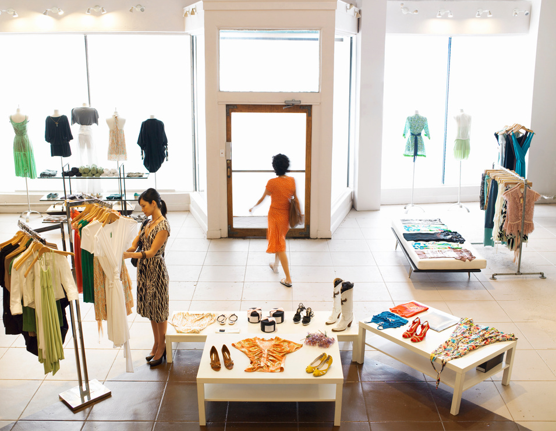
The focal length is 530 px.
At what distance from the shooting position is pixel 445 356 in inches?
168

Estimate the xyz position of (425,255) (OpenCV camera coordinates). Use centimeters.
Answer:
(188, 51, 681)

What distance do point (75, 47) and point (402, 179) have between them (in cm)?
741

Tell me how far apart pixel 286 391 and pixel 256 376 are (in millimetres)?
299

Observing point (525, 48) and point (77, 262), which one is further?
point (525, 48)

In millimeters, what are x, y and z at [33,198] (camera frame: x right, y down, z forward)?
(-4676, -328, 10219)

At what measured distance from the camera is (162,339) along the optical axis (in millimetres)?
4902

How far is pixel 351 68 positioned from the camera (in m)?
10.2

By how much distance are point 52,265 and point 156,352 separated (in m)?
1.48

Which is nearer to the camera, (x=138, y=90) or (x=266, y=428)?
(x=266, y=428)

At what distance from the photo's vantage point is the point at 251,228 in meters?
8.57

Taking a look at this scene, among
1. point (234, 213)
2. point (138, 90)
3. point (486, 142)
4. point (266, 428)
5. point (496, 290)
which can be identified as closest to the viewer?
point (266, 428)

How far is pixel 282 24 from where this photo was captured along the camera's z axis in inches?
308

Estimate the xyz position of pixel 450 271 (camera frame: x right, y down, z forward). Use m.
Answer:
(2.16, 0.70, 6.70)

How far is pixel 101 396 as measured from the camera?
4391mm

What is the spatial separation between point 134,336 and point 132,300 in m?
1.14

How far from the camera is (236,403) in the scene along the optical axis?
4.37 meters

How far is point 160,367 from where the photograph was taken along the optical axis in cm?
486

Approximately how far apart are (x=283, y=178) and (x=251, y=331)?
220 centimetres

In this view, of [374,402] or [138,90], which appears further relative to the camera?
[138,90]

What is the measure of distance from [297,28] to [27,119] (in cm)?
481

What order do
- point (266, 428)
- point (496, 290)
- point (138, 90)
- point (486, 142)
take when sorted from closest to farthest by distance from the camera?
point (266, 428) < point (496, 290) < point (138, 90) < point (486, 142)

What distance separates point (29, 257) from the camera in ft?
12.5
